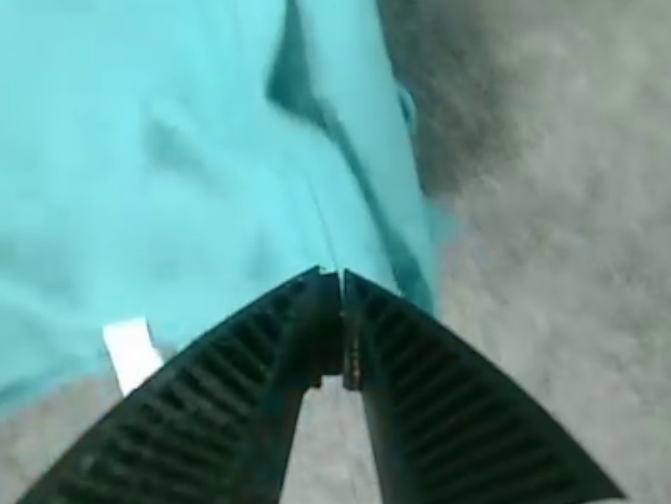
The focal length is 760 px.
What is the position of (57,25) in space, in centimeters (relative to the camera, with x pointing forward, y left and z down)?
(14.8, 5.3, -4.4)

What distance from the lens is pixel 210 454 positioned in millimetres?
93

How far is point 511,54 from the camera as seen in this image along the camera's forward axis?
0.148m

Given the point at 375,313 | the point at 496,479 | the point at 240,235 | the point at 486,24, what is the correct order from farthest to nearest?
the point at 240,235, the point at 486,24, the point at 375,313, the point at 496,479

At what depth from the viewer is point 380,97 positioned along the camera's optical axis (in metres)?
0.138

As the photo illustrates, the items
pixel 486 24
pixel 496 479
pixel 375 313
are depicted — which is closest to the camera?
pixel 496 479

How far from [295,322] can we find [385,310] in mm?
14

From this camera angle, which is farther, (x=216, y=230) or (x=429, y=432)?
(x=216, y=230)

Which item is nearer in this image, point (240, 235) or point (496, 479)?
point (496, 479)

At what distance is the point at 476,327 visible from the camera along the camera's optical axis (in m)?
0.187

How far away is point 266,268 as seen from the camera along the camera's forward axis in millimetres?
171

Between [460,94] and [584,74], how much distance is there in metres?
0.025

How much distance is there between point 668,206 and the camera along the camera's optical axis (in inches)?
6.40

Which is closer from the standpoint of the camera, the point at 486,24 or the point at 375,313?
the point at 375,313

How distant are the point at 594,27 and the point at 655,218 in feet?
0.154

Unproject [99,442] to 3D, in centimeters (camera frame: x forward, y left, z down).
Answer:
(9.5, 2.8, 2.2)

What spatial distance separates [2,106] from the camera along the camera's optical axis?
6.24 inches

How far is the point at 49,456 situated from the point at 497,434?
17.1 cm

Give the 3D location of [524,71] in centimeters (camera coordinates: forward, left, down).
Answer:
(14.9, -3.8, -3.6)

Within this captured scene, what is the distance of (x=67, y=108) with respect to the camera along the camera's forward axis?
0.516ft

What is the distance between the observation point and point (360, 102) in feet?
0.456

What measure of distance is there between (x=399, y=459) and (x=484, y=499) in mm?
12

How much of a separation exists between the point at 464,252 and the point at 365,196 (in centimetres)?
3.7
